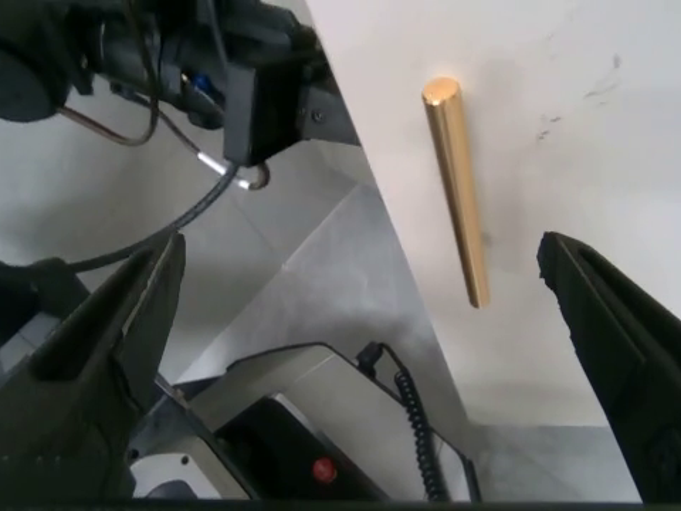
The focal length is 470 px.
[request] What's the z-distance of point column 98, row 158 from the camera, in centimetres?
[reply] Approximately 68.9 cm.
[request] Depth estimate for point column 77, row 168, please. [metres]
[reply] Approximately 0.677 m.
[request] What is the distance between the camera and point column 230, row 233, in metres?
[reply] Approximately 0.869 m.
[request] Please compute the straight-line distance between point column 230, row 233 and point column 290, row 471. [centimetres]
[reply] Approximately 43.2 cm.
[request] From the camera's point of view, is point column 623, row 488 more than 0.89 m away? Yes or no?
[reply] No.
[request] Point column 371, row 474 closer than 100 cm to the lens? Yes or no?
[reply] Yes.
